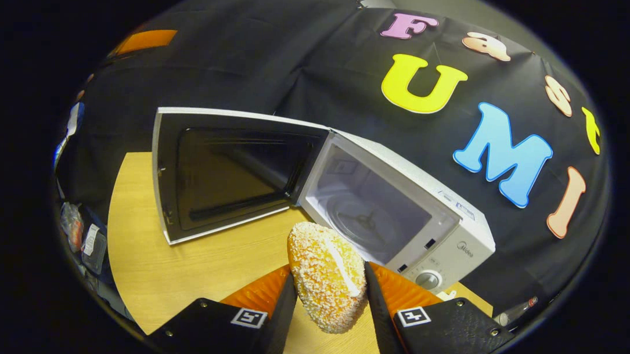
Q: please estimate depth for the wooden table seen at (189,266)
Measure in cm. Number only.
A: 21.2
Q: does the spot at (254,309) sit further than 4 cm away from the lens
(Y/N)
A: Y.
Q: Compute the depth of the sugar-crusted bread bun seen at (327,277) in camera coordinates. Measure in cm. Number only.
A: 10.2
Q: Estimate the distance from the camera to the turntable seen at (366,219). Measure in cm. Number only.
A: 42.9
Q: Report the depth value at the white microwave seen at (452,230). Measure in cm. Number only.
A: 19.7
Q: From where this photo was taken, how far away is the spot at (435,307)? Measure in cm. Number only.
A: 5.2
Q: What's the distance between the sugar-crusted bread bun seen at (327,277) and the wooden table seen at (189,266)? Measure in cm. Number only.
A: 24.8
